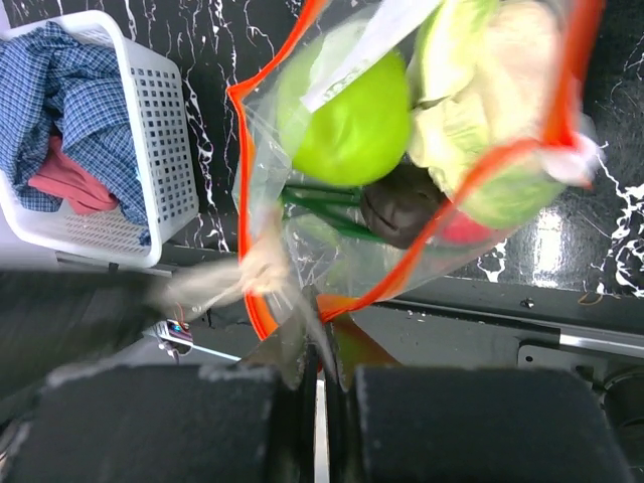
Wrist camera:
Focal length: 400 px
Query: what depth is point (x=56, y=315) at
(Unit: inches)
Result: Its depth is about 3.0 in.
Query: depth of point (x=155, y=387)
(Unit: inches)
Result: The camera is 1.3 in from point (x=155, y=387).
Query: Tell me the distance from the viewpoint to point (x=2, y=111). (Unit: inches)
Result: I'd say 16.8 in.
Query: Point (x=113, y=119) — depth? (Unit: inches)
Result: The camera is 16.2 in from point (x=113, y=119).
